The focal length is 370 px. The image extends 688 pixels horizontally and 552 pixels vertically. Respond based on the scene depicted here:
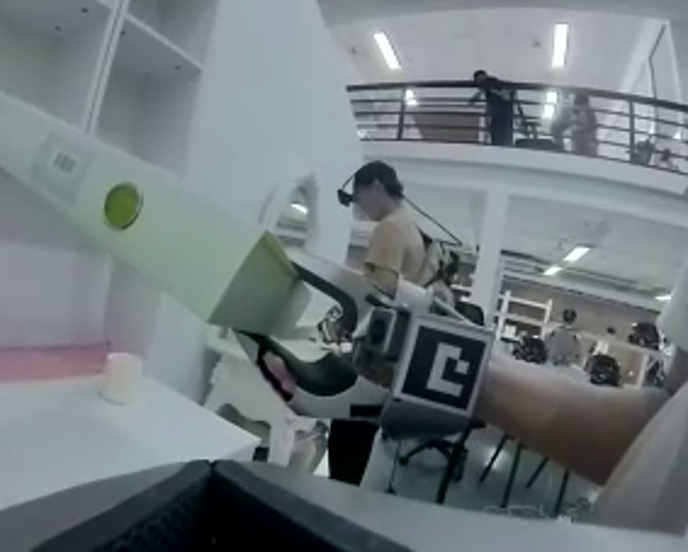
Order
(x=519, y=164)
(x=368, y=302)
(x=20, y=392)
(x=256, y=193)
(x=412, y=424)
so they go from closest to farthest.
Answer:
1. (x=412, y=424)
2. (x=368, y=302)
3. (x=20, y=392)
4. (x=256, y=193)
5. (x=519, y=164)

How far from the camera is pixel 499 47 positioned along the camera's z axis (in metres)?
4.622

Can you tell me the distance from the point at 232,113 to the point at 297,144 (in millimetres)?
537

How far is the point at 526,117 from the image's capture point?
432.3 centimetres

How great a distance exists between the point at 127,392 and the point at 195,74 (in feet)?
2.662

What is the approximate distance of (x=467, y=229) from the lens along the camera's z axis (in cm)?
444.7

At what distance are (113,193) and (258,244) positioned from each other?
0.102m

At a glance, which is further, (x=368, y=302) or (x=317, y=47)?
(x=317, y=47)

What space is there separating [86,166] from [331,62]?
2191 mm

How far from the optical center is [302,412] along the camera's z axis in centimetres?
23.7

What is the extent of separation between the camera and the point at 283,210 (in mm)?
1694

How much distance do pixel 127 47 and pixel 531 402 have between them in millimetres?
996

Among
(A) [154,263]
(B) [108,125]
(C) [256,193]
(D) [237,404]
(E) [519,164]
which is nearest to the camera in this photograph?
(A) [154,263]

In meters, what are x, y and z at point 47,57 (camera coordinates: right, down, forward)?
(-0.656, -0.550, 0.602)

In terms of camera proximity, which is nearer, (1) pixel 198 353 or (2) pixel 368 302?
(2) pixel 368 302

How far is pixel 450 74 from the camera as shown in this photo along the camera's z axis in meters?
4.864

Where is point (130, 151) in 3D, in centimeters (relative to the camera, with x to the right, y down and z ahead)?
(-58.2, -36.6, 88.5)

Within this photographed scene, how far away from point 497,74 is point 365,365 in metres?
5.616

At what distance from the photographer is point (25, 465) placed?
13.40 inches

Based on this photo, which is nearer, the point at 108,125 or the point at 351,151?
the point at 108,125

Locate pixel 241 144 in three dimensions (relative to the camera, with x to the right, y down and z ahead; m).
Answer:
(-0.374, -0.520, 1.353)

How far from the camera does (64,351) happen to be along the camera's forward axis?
0.747 metres

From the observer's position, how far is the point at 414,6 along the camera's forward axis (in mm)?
4339
